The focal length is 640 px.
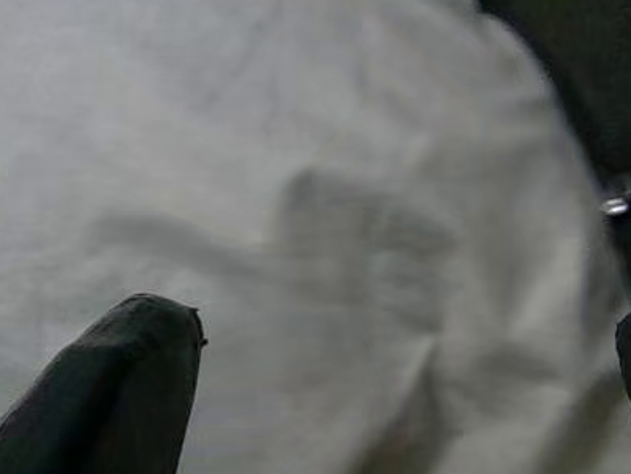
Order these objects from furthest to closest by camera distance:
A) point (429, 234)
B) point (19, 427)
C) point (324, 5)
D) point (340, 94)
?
point (324, 5), point (340, 94), point (429, 234), point (19, 427)

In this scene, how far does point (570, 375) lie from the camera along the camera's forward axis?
204 millimetres

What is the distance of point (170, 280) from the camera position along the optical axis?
21.2cm

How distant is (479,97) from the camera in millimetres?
247

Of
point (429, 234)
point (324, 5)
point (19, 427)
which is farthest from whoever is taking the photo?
point (324, 5)

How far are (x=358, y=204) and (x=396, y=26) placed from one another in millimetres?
101

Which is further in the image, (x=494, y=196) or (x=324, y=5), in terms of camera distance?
(x=324, y=5)

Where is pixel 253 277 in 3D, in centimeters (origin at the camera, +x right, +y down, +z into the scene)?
(-1.9, 1.3, 20.8)

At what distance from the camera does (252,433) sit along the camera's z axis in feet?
0.70

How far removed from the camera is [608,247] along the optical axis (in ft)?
0.78

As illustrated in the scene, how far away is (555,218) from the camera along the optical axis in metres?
0.22

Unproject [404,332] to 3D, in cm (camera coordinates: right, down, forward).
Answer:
(3.0, 3.2, 21.2)

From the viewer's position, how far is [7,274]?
0.22 meters

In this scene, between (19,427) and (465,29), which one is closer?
(19,427)

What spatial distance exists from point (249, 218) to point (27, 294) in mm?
78

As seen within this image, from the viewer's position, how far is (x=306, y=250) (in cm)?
20.7

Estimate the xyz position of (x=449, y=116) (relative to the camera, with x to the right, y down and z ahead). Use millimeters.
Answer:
(49, -43, 233)

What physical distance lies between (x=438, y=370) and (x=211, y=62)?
139mm

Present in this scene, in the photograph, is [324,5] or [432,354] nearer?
[432,354]

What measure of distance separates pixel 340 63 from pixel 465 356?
0.12 metres

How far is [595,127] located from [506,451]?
0.484 feet

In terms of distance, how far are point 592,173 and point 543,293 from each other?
0.262 feet

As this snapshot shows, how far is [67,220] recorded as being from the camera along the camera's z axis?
0.726 feet
